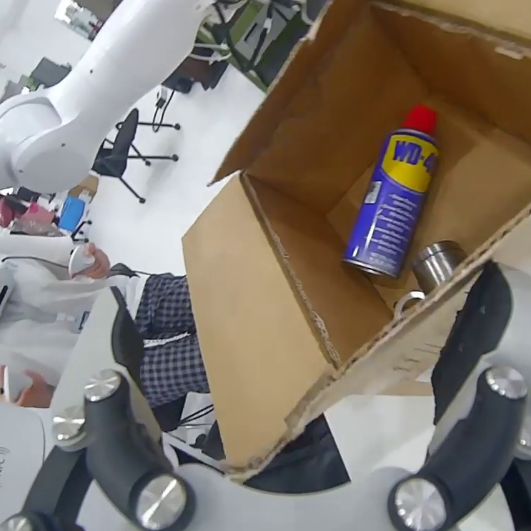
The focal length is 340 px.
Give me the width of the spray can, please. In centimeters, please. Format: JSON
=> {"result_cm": 6.2}
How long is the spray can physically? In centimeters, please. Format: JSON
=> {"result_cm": 19.7}
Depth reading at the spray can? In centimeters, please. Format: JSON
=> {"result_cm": 36.8}
